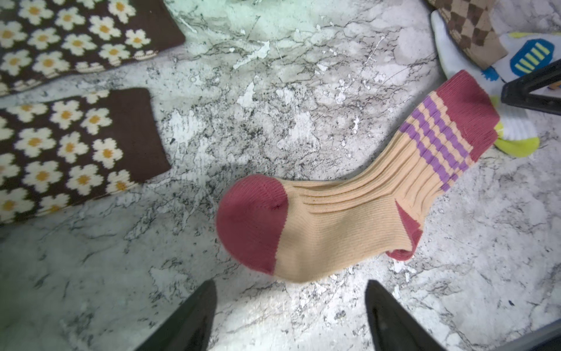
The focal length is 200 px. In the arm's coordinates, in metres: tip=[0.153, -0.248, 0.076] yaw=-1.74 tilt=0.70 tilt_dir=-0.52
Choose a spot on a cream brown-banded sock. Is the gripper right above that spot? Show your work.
Cream brown-banded sock: at (297, 232)
Spot straight below the gripper: (265, 262)
Offset right in the picture ~ 0.028 m
Offset up in the picture ~ 0.020 m
Picture right, in the arm's axes = (cos(yaw), sin(yaw)) = (cos(-1.74), sin(-1.74)) = (-0.168, -0.986)
Picture up, in the arm's axes = (-sin(yaw), cos(yaw)) = (0.986, -0.168)
Move = offset right * picture right + offset up * picture up = 0.028 * (-0.168, -0.986) + 0.020 * (0.986, -0.168) = (0.015, -0.031) m
Target = tip + move = (0.153, -0.248) + (0.015, -0.031) = (0.168, -0.279) m
Length of the move = sqrt(0.015**2 + (-0.031)**2) = 0.034 m
Lined up (within 0.02 m)? 0.034 >= 0.02, so no
